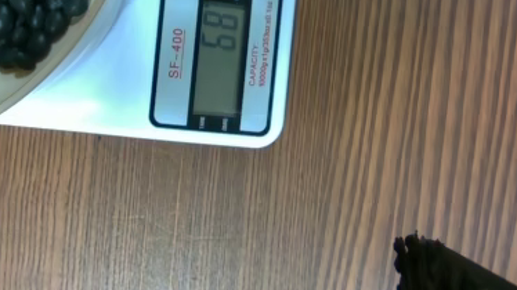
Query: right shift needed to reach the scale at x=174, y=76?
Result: No
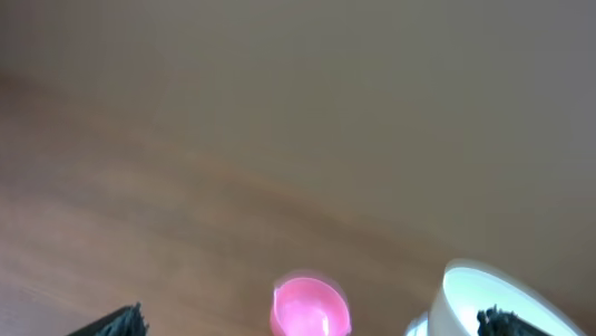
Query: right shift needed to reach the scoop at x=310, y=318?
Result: No
